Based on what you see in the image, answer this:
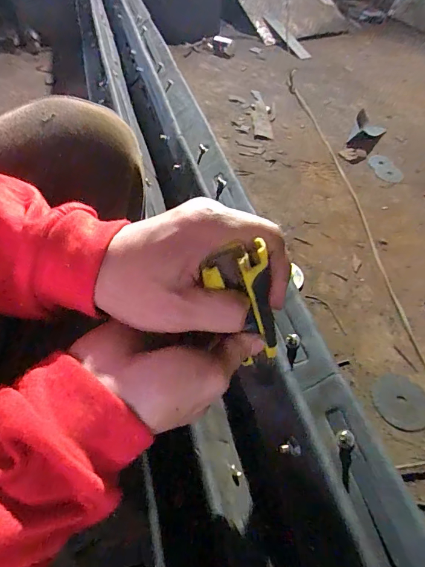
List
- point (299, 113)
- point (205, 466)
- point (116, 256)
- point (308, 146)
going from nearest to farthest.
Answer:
point (116, 256), point (205, 466), point (308, 146), point (299, 113)

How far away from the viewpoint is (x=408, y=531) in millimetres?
282

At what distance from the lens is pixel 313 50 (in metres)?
1.86

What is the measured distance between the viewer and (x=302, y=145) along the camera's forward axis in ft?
3.87

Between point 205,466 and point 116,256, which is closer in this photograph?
point 116,256

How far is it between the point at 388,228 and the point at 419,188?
231 mm

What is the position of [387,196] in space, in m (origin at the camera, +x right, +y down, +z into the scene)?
(0.493, -0.245, 1.035)

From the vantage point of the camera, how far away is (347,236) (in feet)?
3.02

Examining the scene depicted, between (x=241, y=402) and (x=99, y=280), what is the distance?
224 millimetres

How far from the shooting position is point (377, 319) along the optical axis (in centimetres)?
76.0

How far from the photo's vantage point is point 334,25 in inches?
80.70

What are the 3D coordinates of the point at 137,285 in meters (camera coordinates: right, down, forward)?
(-0.040, 0.001, 0.194)

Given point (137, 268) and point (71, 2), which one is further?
point (71, 2)

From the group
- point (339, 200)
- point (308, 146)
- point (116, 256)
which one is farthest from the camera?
point (308, 146)

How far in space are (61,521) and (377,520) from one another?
25.4 centimetres

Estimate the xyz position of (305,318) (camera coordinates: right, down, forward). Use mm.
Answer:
(104, 39, 409)

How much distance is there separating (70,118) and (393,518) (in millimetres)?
402

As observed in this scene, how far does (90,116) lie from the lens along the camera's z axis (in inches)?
11.45

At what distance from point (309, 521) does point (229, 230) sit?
0.26 meters

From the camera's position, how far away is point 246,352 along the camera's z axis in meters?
0.24

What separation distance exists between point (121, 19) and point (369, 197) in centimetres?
83.4

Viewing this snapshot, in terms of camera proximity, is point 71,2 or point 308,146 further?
point 71,2

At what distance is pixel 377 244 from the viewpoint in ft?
2.99
